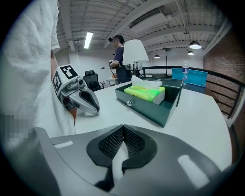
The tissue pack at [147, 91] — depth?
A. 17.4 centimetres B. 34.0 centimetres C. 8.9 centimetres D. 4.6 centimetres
A.
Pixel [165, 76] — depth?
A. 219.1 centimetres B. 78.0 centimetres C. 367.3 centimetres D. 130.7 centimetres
B.
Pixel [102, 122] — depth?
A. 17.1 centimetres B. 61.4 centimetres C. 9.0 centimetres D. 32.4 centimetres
A.
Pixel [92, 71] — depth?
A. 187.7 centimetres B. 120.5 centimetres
A.
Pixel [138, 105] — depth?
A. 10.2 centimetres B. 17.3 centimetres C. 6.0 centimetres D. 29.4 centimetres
B.
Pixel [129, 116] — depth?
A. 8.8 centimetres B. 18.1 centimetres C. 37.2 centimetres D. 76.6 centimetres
B.
